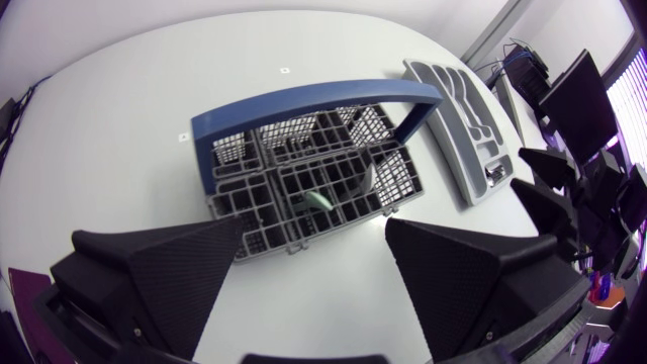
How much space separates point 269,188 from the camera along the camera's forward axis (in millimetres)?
198

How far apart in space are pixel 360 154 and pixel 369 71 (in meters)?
0.335

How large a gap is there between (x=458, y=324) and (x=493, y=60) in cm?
165.5

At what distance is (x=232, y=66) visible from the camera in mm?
404

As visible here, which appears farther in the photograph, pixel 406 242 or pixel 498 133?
pixel 498 133

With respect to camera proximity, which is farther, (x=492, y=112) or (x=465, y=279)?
(x=492, y=112)

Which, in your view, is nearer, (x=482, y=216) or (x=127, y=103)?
(x=127, y=103)

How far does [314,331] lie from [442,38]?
1241 millimetres

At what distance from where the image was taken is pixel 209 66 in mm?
392

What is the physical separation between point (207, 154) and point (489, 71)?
5.803 feet

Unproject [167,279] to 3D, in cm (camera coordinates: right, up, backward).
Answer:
(-4.2, -3.3, -5.0)

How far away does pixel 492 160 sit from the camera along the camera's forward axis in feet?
1.419

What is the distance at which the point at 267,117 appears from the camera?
0.394 feet

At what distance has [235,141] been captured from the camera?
0.213 m

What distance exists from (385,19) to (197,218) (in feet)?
2.832

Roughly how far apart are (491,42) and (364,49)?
0.578 meters

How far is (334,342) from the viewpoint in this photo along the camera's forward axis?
24.7 cm

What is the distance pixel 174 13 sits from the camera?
1.358ft

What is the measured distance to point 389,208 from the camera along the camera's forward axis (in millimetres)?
218

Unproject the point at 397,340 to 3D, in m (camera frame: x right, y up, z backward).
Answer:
(0.131, -0.273, -0.262)

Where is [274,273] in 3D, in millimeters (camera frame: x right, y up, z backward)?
(-52, -143, -274)

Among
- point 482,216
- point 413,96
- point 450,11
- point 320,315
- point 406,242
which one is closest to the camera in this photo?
point 406,242

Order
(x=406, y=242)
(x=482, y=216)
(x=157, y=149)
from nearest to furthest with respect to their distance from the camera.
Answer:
(x=406, y=242) → (x=157, y=149) → (x=482, y=216)
